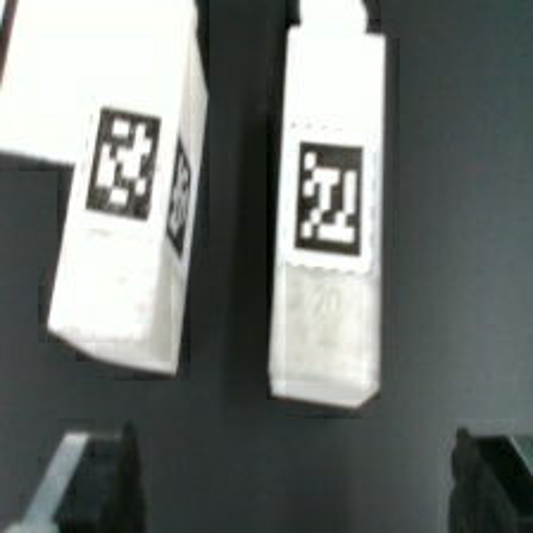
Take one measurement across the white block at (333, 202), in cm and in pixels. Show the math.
Actual span ≈ 2.9 cm
Opposite edges: (279, 202), (379, 203)
Span in pixels = √((379 − 279)² + (203 − 202)²) = 100 px
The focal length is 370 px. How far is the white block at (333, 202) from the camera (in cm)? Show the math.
Depth = focal length × actual span ÷ span in pixels = 370 × 2.9 ÷ 100 = 10.7 cm
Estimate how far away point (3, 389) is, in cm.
13.5
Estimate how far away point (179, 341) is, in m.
0.136
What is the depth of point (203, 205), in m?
0.143
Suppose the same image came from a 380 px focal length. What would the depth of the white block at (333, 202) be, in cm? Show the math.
Depth = focal length × actual span ÷ span in pixels = 380 × 2.9 ÷ 100 = 11.0 cm
